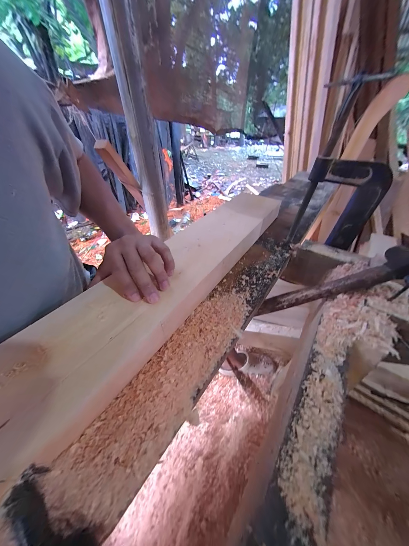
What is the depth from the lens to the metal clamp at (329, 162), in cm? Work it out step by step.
Edge pixels: (379, 73), (286, 242)
True size across the view ≈ 35.5 cm
Apparent size = √((379 − 286)² + (242 − 73)²) = 193 px
Focal length ≈ 170 px
Distance = focal length × true size / apparent size = 170 × 35.5 / 193 = 31.3 cm
